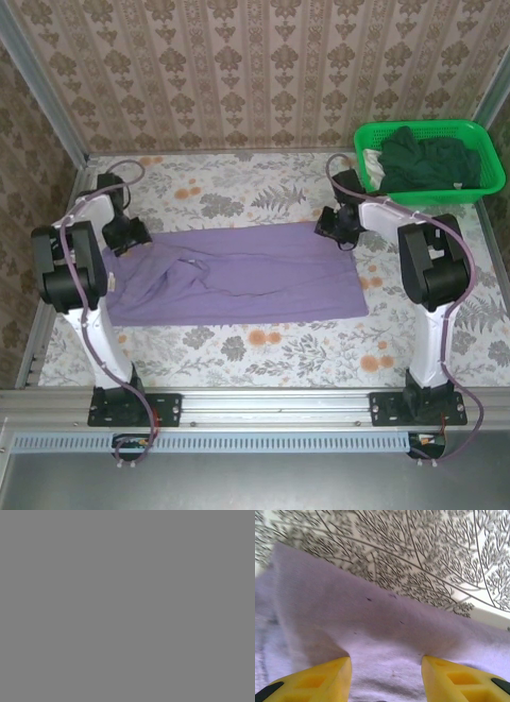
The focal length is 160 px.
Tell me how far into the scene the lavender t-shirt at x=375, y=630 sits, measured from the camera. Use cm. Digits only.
8.7
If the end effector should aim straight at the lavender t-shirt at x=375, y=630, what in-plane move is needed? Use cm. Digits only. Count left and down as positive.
(+0.7, -2.1)
